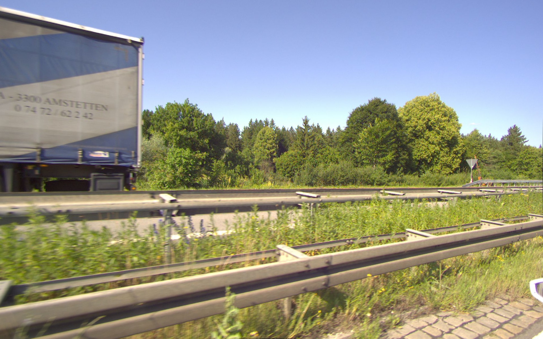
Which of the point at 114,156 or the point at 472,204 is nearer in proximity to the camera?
the point at 472,204

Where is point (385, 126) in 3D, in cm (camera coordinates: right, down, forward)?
(1146, -442, 2846)

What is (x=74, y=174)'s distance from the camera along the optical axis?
6136 mm

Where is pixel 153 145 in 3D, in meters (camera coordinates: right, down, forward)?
(-2.96, -0.61, 6.89)

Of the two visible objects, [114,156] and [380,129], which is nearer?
[114,156]

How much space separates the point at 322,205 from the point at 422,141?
72.6 m

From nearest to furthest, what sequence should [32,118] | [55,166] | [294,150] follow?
[32,118], [55,166], [294,150]

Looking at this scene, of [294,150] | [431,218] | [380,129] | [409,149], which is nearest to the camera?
[431,218]

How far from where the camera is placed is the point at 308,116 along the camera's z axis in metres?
69.6

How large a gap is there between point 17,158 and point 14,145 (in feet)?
0.86

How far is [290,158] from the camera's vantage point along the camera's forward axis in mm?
64901

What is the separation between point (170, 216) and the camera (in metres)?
2.77

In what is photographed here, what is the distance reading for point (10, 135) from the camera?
18.1 ft

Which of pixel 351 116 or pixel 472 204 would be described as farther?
pixel 351 116

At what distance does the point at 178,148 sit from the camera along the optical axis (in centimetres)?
714

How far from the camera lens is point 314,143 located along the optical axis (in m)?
67.4

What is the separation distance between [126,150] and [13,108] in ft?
7.00

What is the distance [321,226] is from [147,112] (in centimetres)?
537

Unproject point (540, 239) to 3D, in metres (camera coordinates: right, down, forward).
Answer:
(5.32, 1.31, 5.55)

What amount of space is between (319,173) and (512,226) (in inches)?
697

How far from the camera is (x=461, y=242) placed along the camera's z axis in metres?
3.63

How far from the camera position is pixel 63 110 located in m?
5.97

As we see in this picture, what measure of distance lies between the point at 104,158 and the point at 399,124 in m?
69.0
